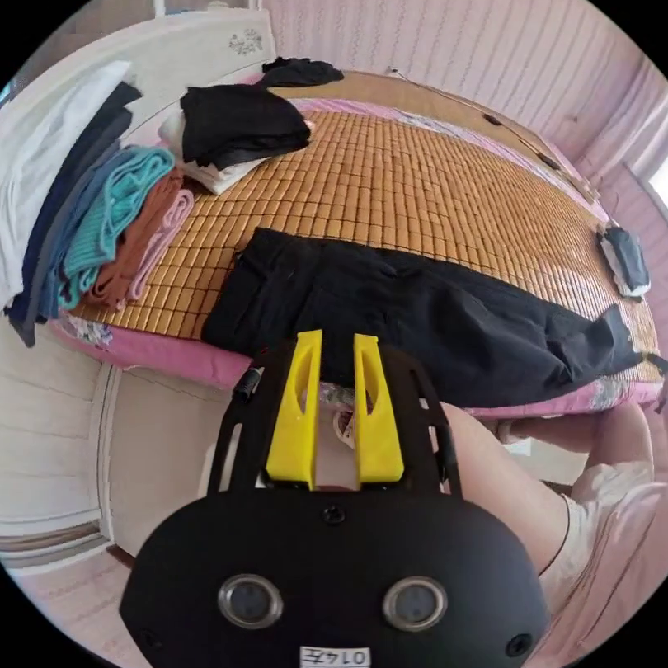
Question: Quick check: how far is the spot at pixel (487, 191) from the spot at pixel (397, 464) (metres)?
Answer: 0.708 m

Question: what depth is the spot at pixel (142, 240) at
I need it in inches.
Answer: 11.2 in

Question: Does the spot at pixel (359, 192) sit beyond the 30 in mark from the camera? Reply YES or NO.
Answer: NO

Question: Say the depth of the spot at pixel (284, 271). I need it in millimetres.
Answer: 308 mm

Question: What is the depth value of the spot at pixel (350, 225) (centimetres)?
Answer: 37.0 cm

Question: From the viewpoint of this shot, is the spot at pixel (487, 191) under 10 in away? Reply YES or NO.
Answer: NO

